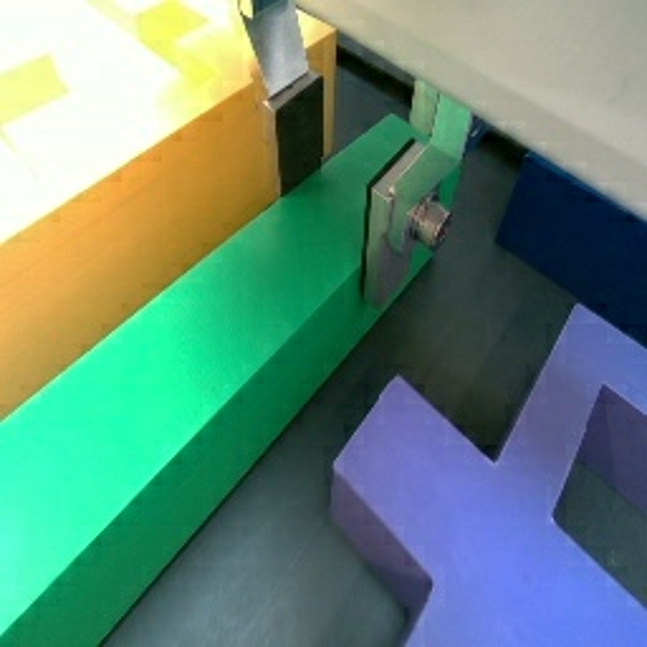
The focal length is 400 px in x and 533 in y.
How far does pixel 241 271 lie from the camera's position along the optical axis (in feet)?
0.45

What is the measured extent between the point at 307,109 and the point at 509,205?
10.2cm

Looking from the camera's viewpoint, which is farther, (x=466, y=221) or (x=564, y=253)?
(x=466, y=221)

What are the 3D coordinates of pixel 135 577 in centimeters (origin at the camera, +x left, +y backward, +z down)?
(5.0, -10.9, 5.3)

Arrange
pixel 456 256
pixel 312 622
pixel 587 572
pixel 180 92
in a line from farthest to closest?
pixel 456 256 → pixel 180 92 → pixel 312 622 → pixel 587 572

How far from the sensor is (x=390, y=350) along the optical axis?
0.16m

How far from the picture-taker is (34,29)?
18.0 cm

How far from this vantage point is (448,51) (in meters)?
0.07

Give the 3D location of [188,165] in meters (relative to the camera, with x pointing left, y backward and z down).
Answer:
(0.049, -0.150, -0.045)

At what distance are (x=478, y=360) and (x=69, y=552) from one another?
0.14 m

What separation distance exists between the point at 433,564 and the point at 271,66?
4.90 inches

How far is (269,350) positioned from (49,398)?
0.06 meters

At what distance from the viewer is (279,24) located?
131 mm

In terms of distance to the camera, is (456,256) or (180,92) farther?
(456,256)

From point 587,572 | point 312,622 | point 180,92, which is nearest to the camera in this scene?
point 587,572

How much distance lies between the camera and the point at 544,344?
0.544 feet

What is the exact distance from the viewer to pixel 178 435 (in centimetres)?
10.6

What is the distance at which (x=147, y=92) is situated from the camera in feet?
0.51

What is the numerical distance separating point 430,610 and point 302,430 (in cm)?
6.6

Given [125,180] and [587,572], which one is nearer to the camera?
[587,572]

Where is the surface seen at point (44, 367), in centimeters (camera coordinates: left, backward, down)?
(9.6, -13.8, 1.2)

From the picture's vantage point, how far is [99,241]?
5.30 inches

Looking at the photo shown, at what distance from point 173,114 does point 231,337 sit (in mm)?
70
